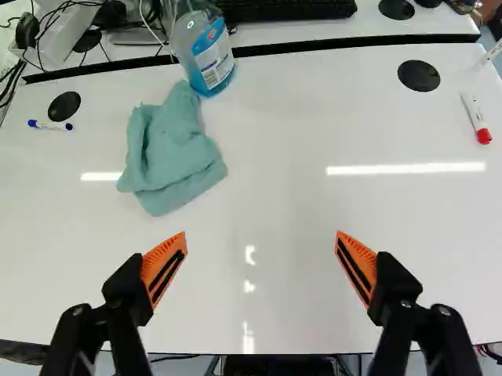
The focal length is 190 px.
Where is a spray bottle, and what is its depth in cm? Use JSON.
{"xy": [205, 48], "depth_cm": 33.4}
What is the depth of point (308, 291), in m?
0.298
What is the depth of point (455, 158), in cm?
34.4
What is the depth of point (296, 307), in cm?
29.3
